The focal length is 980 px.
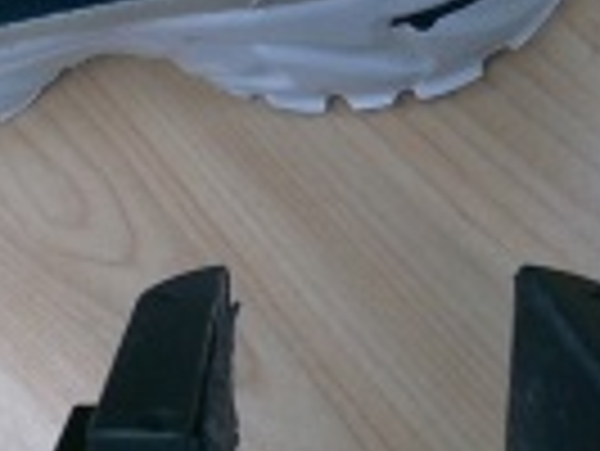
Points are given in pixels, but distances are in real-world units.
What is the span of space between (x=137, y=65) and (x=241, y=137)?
2.8cm

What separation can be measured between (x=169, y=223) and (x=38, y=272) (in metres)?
0.030

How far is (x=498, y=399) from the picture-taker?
0.655 ft

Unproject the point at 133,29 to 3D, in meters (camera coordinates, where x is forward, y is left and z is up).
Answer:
(0.183, 0.031, 0.036)

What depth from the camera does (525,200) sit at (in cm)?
20.5

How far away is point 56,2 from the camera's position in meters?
0.160

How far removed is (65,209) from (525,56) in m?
0.104

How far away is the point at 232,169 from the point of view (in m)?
0.211

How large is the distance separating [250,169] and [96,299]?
4.3 cm

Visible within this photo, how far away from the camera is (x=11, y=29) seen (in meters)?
0.173

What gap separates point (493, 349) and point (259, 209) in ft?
0.187

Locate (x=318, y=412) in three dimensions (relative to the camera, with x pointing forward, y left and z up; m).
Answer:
(0.202, -0.004, -0.039)

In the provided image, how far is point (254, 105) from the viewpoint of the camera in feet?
0.698

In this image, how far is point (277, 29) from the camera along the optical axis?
179 millimetres

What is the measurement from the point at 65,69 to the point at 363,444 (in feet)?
0.339

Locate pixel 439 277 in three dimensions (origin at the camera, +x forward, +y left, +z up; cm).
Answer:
(20.4, -2.9, -1.1)

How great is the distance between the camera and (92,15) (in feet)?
0.556

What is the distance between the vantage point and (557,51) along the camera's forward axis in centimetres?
21.0
